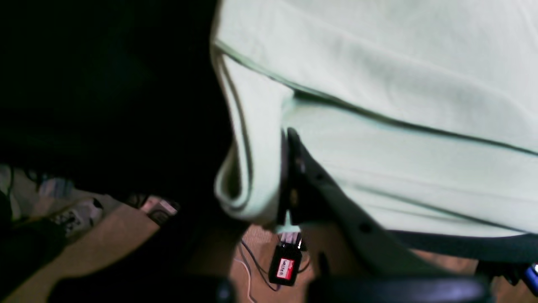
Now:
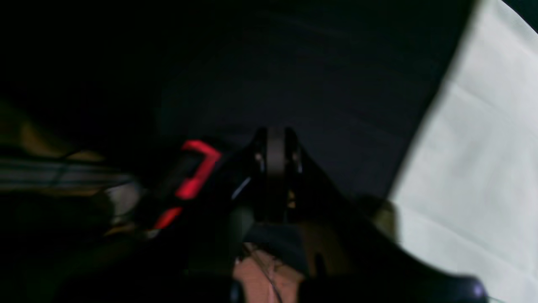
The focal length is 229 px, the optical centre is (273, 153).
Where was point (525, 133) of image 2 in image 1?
out of view
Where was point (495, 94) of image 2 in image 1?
out of view
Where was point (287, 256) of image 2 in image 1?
[71, 154]
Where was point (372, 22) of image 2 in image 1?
out of view
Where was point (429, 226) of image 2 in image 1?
[316, 40]
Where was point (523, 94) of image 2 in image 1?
out of view
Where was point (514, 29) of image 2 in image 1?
out of view
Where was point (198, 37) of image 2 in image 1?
out of view
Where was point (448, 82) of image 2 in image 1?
out of view
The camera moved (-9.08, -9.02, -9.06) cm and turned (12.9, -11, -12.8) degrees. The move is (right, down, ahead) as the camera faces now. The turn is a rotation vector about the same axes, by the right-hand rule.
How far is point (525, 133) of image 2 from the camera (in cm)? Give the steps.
Match in image 1: out of view, so can't triangulate
Estimated depth ≈ 21.7 cm
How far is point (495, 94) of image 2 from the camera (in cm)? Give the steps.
Match in image 1: out of view, so can't triangulate
Estimated depth ≈ 22.3 cm
